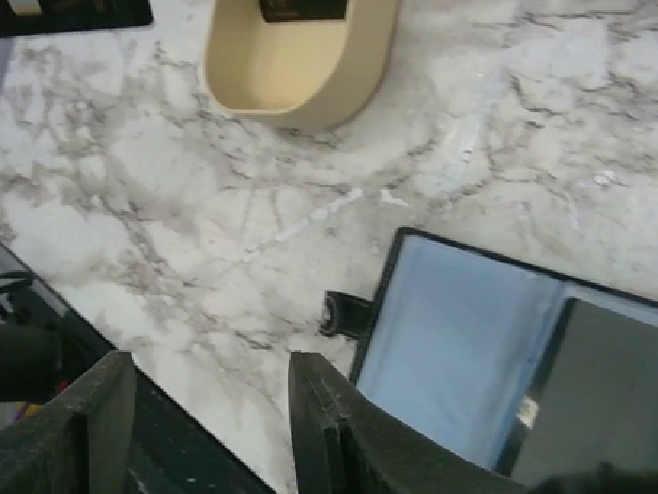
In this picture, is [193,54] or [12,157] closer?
[193,54]

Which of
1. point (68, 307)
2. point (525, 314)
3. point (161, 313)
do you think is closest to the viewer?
point (525, 314)

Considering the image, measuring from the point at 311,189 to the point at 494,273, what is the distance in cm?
12.0

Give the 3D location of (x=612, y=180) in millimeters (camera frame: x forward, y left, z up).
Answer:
(271, -112, 26)

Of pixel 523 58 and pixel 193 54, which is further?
pixel 193 54

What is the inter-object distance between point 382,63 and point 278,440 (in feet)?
0.696

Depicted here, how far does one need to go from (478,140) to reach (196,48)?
225 millimetres

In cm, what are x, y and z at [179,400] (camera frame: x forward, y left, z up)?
(40.5, 10.0, -10.2)

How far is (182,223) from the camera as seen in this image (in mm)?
424

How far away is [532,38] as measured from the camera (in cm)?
29.8

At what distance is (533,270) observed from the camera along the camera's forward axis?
27.7 centimetres

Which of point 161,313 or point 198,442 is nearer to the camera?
point 198,442

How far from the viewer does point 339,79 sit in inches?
12.27

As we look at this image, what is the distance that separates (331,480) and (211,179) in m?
0.343

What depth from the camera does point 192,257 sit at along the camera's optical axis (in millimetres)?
413

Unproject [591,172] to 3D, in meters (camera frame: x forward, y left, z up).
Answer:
(0.275, -0.106, 0.030)

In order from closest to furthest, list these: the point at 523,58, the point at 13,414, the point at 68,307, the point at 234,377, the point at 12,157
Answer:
the point at 523,58 → the point at 234,377 → the point at 68,307 → the point at 13,414 → the point at 12,157

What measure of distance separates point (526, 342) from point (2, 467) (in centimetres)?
23.3

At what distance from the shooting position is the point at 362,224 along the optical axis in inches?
13.32

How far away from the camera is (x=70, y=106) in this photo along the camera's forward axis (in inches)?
20.86

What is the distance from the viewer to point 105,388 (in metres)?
0.108

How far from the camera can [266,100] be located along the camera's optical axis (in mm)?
382

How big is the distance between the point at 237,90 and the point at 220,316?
0.138m
